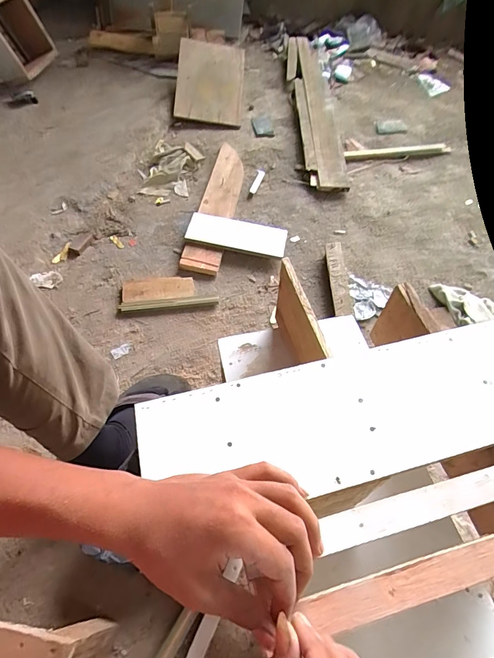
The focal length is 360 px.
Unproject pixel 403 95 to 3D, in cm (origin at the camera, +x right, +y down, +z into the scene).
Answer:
(65.8, -98.1, 152.0)

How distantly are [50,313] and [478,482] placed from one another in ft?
1.666

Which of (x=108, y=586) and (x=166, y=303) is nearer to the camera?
(x=108, y=586)

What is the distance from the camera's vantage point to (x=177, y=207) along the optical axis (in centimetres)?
107.1

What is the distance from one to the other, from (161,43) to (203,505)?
1.788 m

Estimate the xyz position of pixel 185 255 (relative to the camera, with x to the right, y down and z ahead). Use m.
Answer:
(-0.158, -0.190, 0.936)

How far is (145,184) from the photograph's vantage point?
3.636 ft

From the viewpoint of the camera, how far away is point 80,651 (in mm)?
415

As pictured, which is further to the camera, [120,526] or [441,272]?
[441,272]

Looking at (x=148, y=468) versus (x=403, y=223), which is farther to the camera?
(x=403, y=223)

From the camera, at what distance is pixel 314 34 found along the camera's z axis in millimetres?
1775

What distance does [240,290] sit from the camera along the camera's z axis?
923mm

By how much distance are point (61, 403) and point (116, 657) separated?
0.391 m

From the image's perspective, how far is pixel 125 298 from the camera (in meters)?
0.864

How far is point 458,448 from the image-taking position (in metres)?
0.323

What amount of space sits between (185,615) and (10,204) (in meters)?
1.048

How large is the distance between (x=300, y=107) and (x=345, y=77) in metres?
0.365

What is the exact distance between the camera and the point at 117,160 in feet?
3.688

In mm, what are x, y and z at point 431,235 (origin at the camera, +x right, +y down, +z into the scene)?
(549, -279, 1081)

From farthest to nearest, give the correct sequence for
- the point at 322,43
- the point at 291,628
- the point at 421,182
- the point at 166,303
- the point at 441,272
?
the point at 322,43, the point at 421,182, the point at 441,272, the point at 166,303, the point at 291,628

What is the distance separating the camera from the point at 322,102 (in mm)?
1391

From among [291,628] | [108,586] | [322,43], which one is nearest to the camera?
[291,628]

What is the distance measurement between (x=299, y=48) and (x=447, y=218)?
42.25 inches
